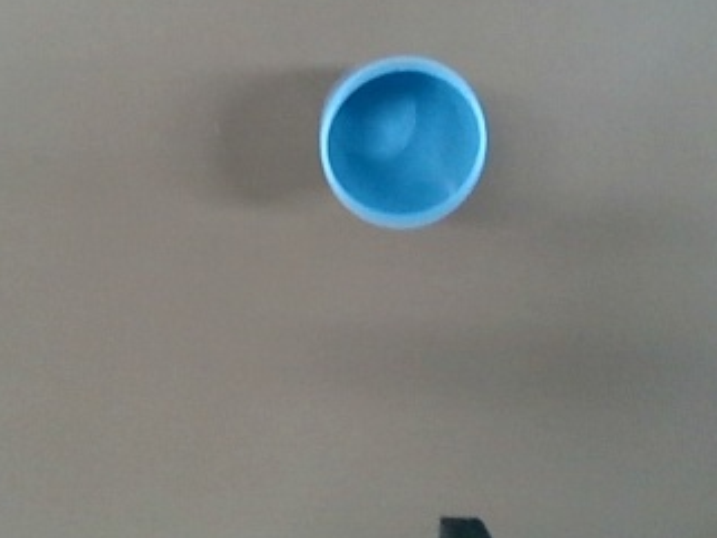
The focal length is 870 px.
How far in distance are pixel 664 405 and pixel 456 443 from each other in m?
0.136

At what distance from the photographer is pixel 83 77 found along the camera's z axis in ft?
1.587

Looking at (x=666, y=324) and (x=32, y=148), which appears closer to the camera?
(x=32, y=148)

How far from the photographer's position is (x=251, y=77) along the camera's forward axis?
1.626 ft

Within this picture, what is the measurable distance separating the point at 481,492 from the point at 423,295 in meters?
0.146

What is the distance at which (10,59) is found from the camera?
0.476m

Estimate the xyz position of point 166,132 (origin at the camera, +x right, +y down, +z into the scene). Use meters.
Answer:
(-0.114, -0.081, 0.499)

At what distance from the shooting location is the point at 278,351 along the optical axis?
0.550 m

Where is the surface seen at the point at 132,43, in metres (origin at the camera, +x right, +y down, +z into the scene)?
(-0.130, -0.130, 0.481)

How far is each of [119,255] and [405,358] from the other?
0.628ft

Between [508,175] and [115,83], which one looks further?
[508,175]

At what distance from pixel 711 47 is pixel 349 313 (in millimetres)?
263

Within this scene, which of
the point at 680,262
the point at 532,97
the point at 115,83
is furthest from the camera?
the point at 680,262

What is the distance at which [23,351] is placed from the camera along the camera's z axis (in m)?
0.531

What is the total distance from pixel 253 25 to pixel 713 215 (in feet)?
0.990

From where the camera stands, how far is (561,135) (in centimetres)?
52.8

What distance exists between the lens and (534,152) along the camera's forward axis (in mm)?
529

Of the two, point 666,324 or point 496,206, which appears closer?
point 496,206

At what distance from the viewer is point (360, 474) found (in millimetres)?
584

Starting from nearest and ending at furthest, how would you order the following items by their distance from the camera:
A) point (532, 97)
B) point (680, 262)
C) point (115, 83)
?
point (115, 83) → point (532, 97) → point (680, 262)

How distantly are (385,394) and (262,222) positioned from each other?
139 mm

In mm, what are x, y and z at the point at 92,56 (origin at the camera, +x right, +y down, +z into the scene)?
(-154, -123, 481)

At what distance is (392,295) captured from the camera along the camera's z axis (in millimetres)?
547
